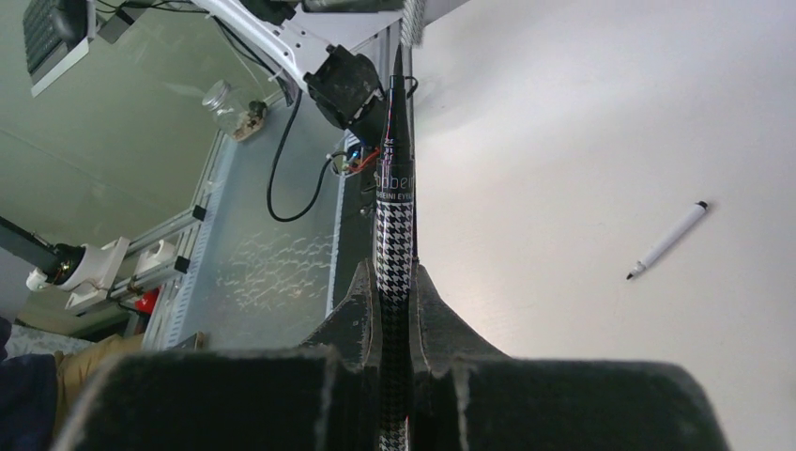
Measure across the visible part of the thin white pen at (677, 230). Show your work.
Real span: about 8.9 cm
Opposite edges: (629, 279), (706, 202)
Span in the image = sqrt((706 - 629)^2 + (279 - 202)^2) = 109 px
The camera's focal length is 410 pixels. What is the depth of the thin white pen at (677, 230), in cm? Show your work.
Distance = focal length * real span / span in the image = 410 * 8.9 / 109 = 33.5 cm
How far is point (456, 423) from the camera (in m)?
0.03
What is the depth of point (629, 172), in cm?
38.4
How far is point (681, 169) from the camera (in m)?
0.36
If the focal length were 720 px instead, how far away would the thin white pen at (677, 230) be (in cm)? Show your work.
Distance = focal length * real span / span in the image = 720 * 8.9 / 109 = 58.8 cm
